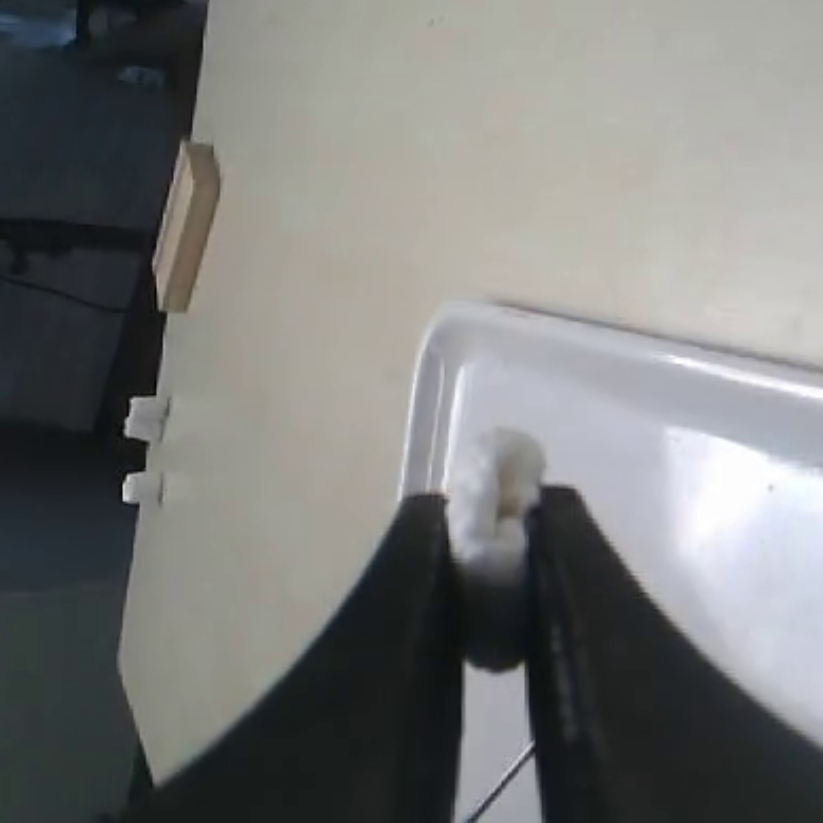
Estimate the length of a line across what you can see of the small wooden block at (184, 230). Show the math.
True size ≈ 12.1 cm
Endpoints: (165, 309), (206, 145)
Size in pixels = √((206 − 165)² + (309 − 145)²) = 169 px
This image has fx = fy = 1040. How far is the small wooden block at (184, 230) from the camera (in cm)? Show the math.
Distance = focal length × true size ÷ size in pixels = 1040 × 12.1 ÷ 169 = 74.5 cm
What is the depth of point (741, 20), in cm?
24.6
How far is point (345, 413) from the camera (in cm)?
45.4
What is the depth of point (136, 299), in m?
1.545
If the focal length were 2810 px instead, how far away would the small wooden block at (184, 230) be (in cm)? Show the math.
Distance = focal length × true size ÷ size in pixels = 2810 × 12.1 ÷ 169 = 201.2 cm
